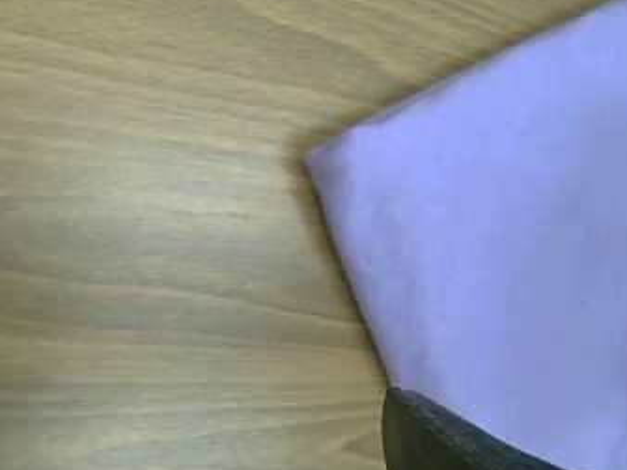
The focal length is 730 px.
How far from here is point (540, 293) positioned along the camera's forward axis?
314mm

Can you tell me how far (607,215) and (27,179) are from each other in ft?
0.806

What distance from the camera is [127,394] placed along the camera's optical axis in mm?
218

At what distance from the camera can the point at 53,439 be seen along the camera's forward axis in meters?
0.205

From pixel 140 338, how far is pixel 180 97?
7.5cm

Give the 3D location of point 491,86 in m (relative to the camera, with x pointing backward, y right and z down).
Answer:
(-0.289, 0.065, -0.054)

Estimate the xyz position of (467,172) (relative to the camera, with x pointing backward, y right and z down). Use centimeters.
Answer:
(-29.0, 5.7, -2.3)

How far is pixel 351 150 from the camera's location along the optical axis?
24.6 centimetres

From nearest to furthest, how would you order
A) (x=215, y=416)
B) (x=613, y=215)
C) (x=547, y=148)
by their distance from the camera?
1. (x=215, y=416)
2. (x=547, y=148)
3. (x=613, y=215)

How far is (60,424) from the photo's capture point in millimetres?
206

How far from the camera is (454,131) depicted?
0.284m

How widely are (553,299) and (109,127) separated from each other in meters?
0.199

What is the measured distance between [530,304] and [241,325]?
0.133 m

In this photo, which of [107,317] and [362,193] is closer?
[107,317]

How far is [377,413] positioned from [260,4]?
0.148 metres

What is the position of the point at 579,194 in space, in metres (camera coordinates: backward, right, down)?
(-0.325, 0.109, -0.015)

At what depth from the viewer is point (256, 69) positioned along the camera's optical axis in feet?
0.791

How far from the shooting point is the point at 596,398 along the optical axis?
33.5 cm

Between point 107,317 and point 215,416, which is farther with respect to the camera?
point 215,416

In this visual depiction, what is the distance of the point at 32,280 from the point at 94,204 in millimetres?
29

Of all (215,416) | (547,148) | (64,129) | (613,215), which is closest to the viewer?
(64,129)

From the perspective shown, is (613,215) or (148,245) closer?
(148,245)

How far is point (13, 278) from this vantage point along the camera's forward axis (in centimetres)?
19.9
